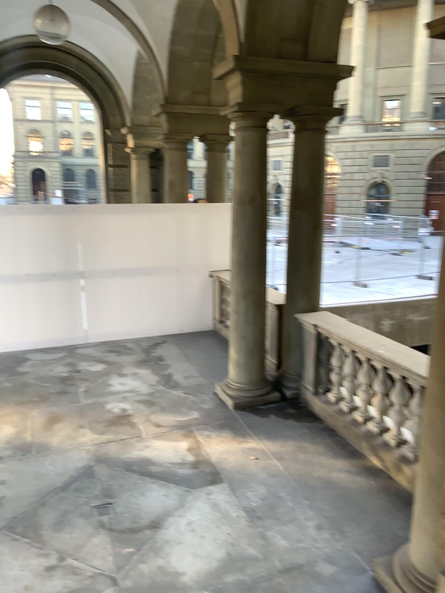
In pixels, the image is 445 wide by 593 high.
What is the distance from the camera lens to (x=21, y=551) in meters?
3.22

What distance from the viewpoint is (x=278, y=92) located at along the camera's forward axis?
4.86m

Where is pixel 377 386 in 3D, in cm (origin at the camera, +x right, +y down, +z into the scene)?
(135, 84, 428)

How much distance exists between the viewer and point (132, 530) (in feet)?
11.3

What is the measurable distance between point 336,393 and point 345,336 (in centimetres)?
63

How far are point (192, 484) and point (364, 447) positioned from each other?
1.55m

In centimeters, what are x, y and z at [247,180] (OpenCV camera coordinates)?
(27, -111, 499)

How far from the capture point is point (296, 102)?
16.2ft

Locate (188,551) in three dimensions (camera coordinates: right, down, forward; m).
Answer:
(-0.22, 1.71, 3.23)

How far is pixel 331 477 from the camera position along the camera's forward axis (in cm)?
405

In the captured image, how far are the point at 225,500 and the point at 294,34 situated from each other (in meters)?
4.22

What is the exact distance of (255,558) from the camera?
10.4 ft

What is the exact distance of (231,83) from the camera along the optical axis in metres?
4.88

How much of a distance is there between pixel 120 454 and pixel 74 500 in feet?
2.23

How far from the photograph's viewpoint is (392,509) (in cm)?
363

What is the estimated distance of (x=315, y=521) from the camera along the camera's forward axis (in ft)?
11.6

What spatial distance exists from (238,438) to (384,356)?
157 centimetres
